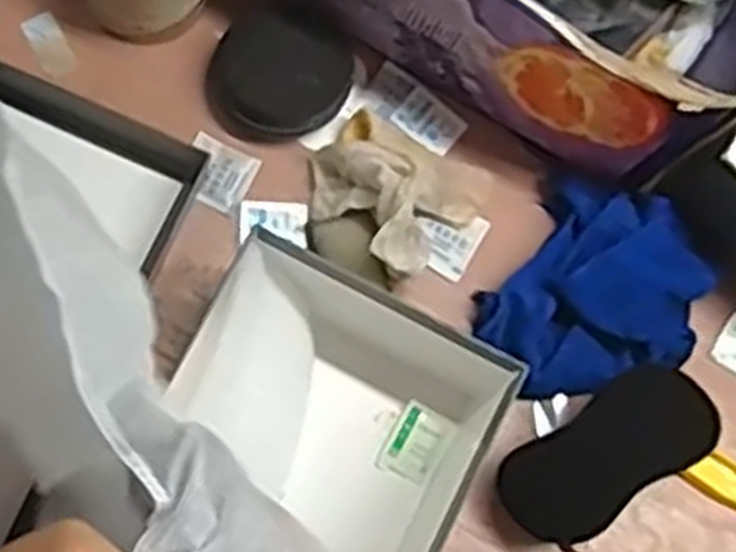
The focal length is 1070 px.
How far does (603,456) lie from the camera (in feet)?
2.305

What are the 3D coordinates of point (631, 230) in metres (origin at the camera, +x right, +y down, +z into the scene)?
(0.156, -0.029, 0.742)

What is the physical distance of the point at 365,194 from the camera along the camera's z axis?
72.9 centimetres

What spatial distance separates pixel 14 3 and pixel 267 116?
201 mm

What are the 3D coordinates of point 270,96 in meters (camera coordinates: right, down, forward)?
(-0.070, -0.123, 0.744)

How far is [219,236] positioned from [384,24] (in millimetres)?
180

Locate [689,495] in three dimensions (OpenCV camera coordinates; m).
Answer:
(0.191, 0.138, 0.745)

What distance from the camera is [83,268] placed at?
440 mm

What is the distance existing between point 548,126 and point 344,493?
27.8 centimetres

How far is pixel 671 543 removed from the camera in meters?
0.738

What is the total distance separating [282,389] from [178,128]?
205 mm

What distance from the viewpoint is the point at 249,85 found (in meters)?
0.746

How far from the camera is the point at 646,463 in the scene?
69.4 centimetres

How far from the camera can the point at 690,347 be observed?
755 mm

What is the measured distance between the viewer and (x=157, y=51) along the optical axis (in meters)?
0.748

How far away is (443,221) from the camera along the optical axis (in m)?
0.755
